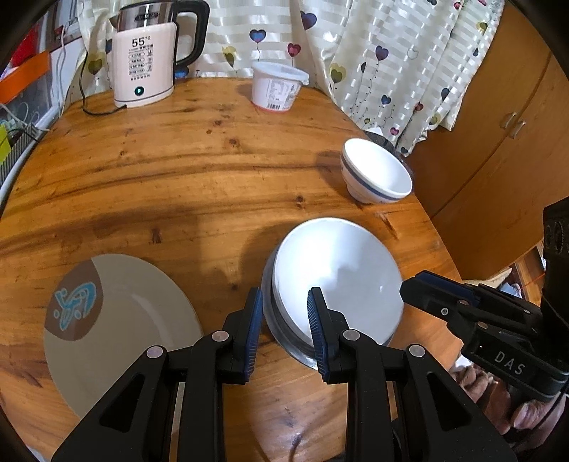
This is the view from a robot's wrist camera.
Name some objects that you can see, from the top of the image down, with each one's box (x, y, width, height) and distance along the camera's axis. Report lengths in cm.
- white plastic cup: [251, 61, 58, 51]; 34.1 cm
- white bowl: [341, 138, 71, 65]; 30.7 cm
- white bowl: [273, 218, 130, 127]; 16.8 cm
- metal bowl: [261, 247, 57, 123]; 12.7 cm

